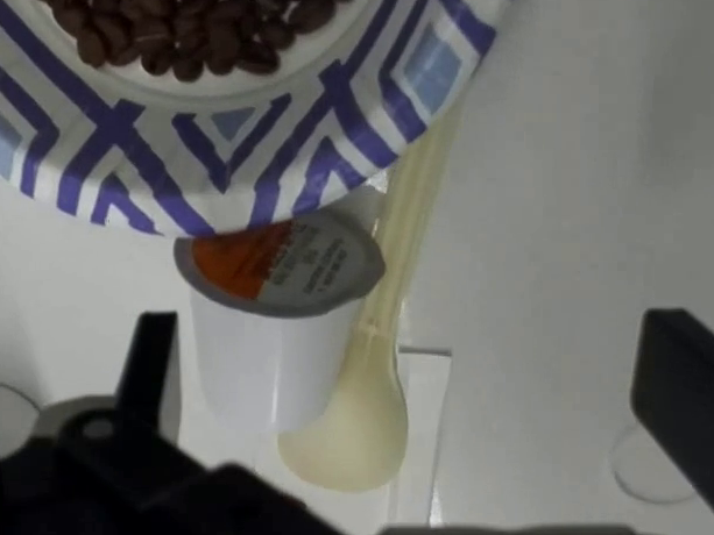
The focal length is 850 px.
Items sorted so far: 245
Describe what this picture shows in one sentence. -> A gripper's dark fingers are over a pale surface holding a patterned paper plate or bowl of brown beans, a white pod with a foil lid, and a pale spoon.
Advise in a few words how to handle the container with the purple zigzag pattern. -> Keep it level to avoid spills.
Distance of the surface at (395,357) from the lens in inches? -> Roughly 9.4in
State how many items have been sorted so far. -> 245 items
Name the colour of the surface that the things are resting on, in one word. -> White
